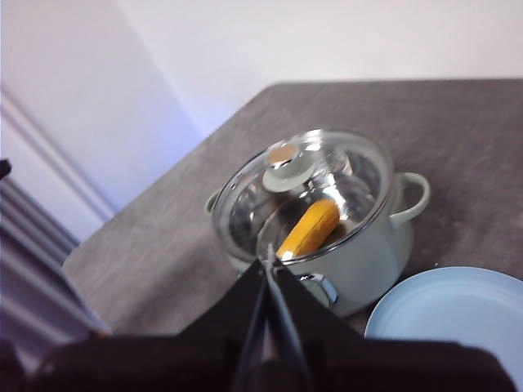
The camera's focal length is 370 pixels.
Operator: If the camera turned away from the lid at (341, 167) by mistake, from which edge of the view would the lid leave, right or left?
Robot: Right.
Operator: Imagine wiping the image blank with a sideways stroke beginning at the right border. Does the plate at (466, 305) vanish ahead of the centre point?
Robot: Yes.
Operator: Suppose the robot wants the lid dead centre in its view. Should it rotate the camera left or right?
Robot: Right.
